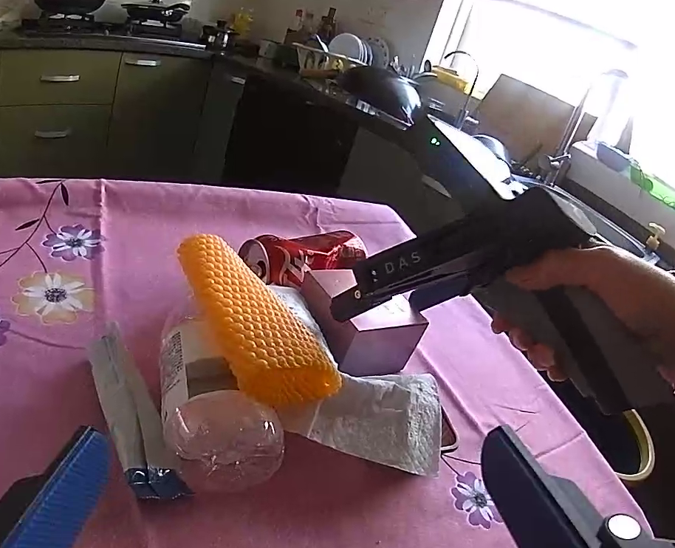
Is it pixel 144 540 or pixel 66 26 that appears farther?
pixel 66 26

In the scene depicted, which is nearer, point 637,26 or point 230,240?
point 230,240

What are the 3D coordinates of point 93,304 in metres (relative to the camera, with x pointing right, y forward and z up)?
(-0.187, 0.313, -0.022)

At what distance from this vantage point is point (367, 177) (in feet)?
3.845

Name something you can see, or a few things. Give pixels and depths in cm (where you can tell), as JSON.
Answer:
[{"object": "grey-blue wrapper", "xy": [127, 413], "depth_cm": 22.2}, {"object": "clear plastic bottle", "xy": [217, 435]}]

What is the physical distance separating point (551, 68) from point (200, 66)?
131.6 centimetres

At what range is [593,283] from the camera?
21.8cm

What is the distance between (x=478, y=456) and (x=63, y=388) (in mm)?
297

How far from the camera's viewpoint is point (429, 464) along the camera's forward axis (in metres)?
0.259

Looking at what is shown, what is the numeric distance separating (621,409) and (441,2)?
1731 mm

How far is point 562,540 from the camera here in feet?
0.228

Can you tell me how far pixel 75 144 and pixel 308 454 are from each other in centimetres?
163.8

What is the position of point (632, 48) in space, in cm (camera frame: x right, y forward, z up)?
(97.4, 111.5, 74.4)

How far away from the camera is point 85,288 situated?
325 mm

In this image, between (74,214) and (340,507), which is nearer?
(340,507)

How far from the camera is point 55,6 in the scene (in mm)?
1263

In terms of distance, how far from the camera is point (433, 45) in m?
1.584

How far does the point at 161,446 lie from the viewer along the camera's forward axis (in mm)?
214
